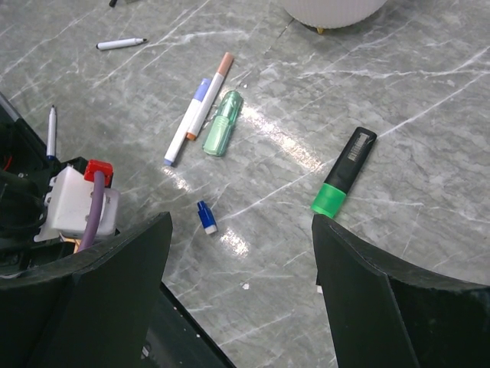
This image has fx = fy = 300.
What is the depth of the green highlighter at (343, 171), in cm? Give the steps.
True size ≈ 2.5 cm
Edge pixels: (334, 166), (355, 178)
Size in the image = √((355 − 334)² + (178 − 166)²) = 24 px
Depth = focal length × true size ÷ size in the image = 300 × 2.5 ÷ 24 = 31.2 cm
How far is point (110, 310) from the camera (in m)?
0.087
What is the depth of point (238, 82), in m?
0.389
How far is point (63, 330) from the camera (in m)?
0.065
